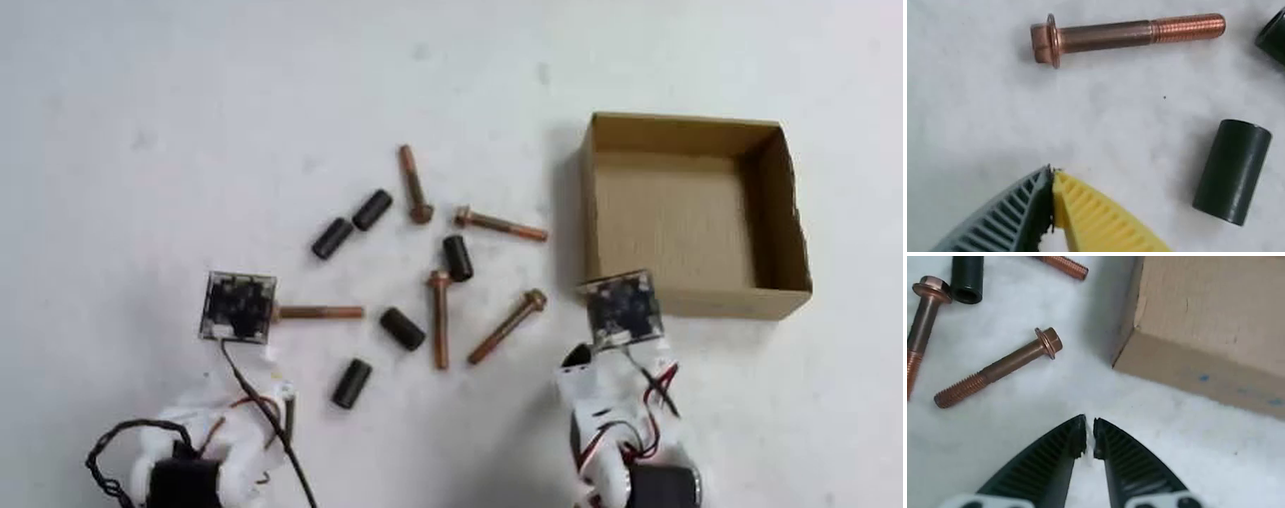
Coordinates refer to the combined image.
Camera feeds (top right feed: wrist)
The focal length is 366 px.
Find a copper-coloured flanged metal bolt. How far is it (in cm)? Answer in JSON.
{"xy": [1128, 36], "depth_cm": 13.8}
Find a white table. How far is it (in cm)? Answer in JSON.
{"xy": [913, 75], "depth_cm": 15.0}
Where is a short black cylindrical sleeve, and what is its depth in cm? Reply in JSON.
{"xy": [1234, 170], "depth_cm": 12.5}
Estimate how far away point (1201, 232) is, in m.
0.134
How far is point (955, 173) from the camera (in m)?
0.142
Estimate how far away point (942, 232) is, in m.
0.138
